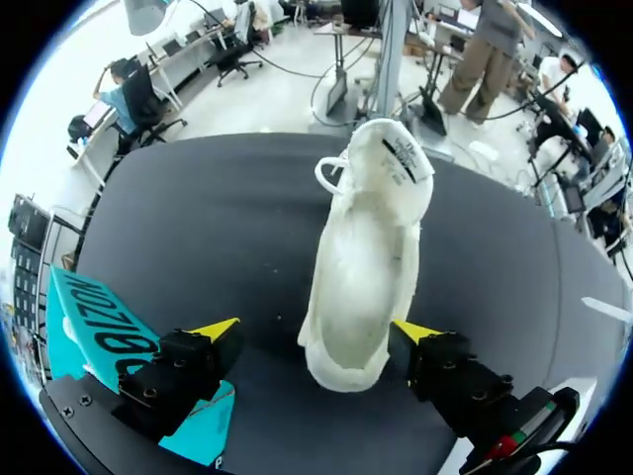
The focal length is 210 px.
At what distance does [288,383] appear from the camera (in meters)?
0.20

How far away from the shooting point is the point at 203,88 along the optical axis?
204.0 cm

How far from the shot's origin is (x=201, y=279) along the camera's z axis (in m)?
0.26

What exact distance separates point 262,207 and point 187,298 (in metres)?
0.17

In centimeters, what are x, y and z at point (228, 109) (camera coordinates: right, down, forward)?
(-89.2, -135.1, 166.5)

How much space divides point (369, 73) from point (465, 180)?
2194mm

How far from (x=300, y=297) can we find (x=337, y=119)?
97.2 centimetres

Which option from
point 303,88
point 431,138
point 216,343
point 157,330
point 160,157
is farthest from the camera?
point 303,88

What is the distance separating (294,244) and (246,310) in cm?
10.1

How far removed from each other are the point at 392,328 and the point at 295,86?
7.533 feet

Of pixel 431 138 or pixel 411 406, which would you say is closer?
pixel 411 406

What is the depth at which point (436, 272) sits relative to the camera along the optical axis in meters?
0.23

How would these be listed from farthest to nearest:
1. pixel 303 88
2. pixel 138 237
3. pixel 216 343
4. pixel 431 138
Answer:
pixel 303 88, pixel 431 138, pixel 138 237, pixel 216 343

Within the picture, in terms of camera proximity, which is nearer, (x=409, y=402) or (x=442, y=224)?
(x=409, y=402)

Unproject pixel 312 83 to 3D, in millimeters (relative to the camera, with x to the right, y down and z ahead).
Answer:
(-51, -1625, 1683)

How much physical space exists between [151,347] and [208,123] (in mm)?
2138

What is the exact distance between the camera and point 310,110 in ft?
4.92

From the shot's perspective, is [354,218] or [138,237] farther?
[138,237]

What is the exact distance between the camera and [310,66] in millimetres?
1862

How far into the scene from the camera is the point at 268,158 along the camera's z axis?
0.31 meters

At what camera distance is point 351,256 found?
15.2 cm

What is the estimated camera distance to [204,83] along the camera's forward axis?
6.961 ft

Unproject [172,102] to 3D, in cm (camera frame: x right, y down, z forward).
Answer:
(-189.9, -184.5, 177.7)
